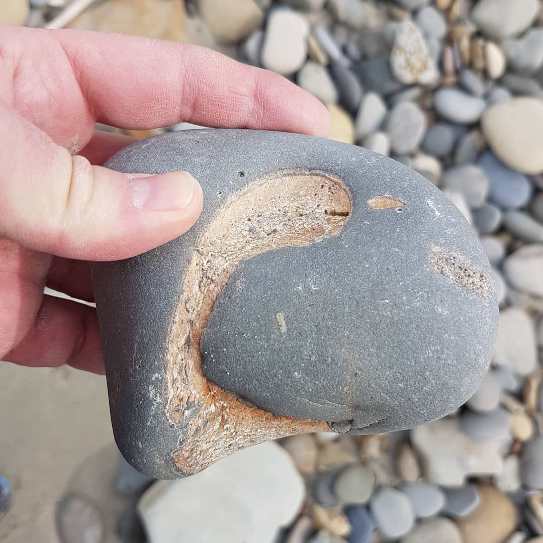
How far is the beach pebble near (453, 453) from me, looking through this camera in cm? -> 41 cm from the camera.
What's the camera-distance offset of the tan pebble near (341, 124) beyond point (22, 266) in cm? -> 12 cm behind.
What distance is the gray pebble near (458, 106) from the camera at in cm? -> It's about 44 cm away.
